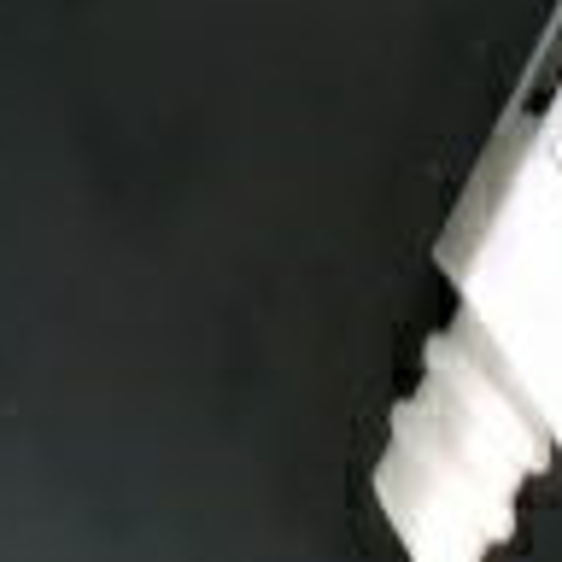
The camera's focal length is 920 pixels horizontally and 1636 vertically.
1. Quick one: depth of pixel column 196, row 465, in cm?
18.6 centimeters.
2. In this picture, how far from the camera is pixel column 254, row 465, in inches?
7.3 inches.
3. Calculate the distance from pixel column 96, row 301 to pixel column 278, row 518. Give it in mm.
44 millimeters.
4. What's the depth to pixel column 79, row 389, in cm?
18.5 centimeters.
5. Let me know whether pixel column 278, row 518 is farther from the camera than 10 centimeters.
Yes.
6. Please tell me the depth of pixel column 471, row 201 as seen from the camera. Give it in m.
0.171 meters.
